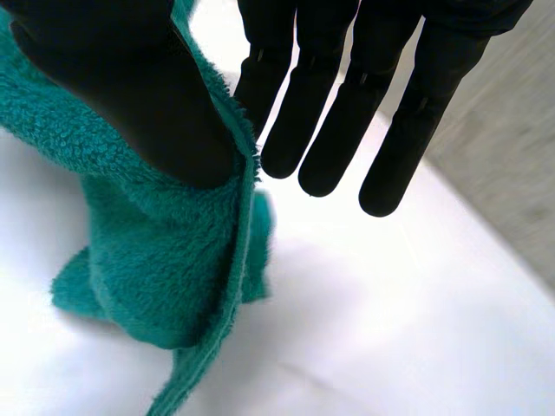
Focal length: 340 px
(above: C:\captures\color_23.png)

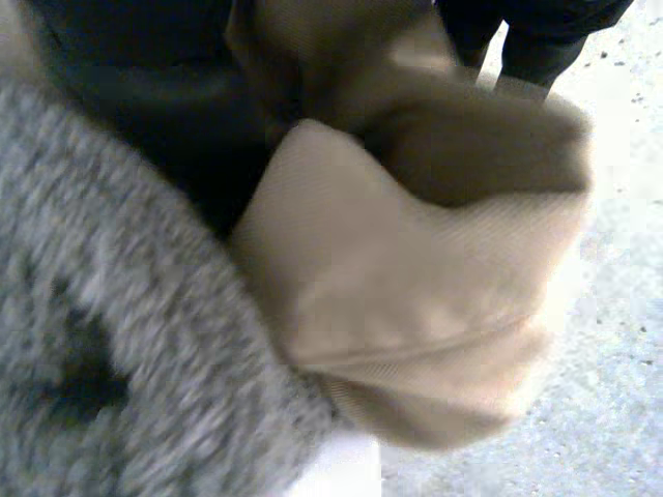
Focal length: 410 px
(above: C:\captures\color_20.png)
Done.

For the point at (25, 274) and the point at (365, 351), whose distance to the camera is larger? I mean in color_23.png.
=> The point at (365, 351)
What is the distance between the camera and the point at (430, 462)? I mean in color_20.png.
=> About 50.8 centimetres
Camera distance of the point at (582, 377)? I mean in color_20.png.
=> About 48.1 centimetres
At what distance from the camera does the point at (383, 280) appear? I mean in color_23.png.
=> About 36.1 centimetres
